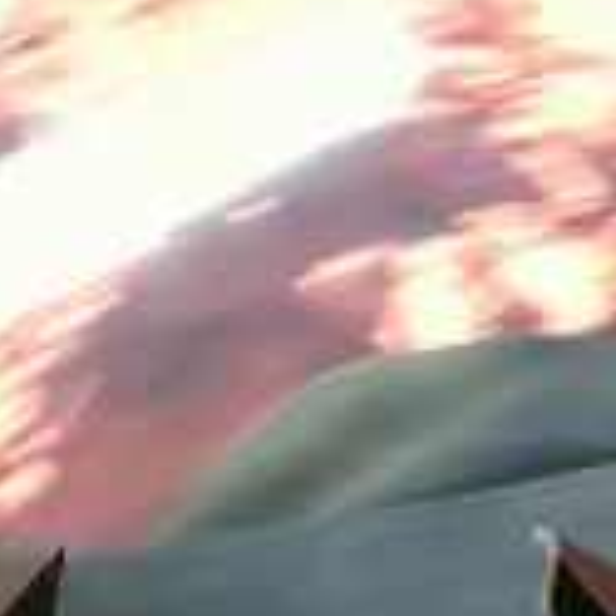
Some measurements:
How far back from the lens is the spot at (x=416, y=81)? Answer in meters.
0.426 meters
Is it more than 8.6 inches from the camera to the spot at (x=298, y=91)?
Yes
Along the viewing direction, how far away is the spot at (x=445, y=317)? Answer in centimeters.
40.3 centimeters
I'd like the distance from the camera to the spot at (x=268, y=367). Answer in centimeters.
39.3 centimeters
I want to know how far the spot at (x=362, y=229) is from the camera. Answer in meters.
0.409 meters
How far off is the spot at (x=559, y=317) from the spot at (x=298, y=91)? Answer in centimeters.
12.0 centimeters
